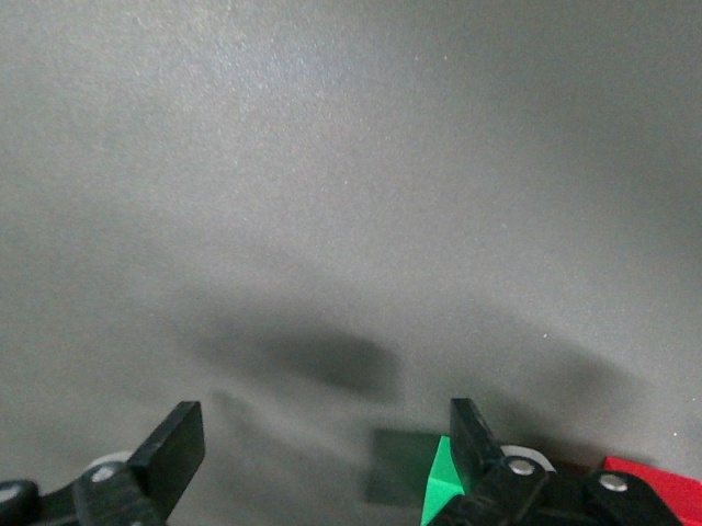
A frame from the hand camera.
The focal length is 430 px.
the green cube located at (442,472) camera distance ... 15.7 cm
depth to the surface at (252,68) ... 16.1 cm
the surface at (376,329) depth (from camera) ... 17.6 cm
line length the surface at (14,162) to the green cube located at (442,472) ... 19.7 cm
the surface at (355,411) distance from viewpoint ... 17.9 cm
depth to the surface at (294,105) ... 16.4 cm
